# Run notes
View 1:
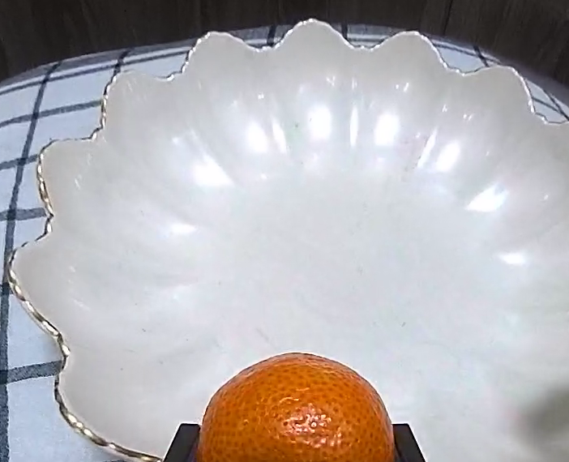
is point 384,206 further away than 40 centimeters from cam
Nope

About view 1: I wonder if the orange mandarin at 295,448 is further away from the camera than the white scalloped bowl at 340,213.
Nope

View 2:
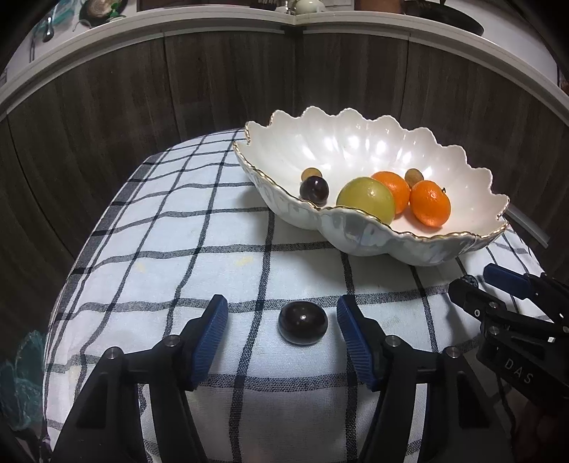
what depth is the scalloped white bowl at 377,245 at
11.4 centimeters

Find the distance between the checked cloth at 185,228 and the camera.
19.3 centimeters

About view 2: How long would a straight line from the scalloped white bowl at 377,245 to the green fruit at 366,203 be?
4.4 centimeters

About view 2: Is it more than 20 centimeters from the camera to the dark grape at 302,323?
Nope

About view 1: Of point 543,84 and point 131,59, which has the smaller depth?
Point 131,59

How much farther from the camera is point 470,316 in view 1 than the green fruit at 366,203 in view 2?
8.2 centimeters

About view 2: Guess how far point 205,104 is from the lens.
45.9 centimeters

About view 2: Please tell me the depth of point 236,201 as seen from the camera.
22.2 centimeters

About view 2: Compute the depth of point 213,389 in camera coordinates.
9.7 centimeters

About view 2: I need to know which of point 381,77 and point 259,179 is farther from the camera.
Point 381,77

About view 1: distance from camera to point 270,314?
22.6 centimeters

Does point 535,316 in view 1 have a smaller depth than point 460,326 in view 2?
Nope

